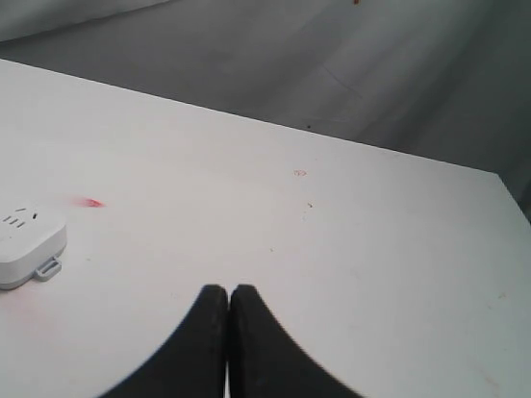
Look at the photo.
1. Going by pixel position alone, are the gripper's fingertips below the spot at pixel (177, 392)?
no
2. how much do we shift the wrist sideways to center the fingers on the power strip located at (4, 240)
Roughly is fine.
6 inches left
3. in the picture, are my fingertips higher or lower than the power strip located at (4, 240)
lower
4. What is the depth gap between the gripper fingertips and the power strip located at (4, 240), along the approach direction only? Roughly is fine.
8 inches
